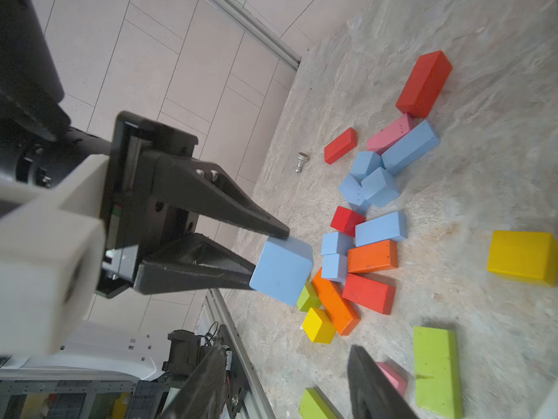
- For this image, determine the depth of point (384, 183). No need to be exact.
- 0.28 m
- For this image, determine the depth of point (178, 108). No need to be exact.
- 0.69 m
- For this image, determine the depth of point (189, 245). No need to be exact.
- 0.17 m
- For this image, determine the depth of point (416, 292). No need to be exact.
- 0.23 m
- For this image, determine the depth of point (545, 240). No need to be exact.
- 0.15 m
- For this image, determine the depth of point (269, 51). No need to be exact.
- 0.76 m
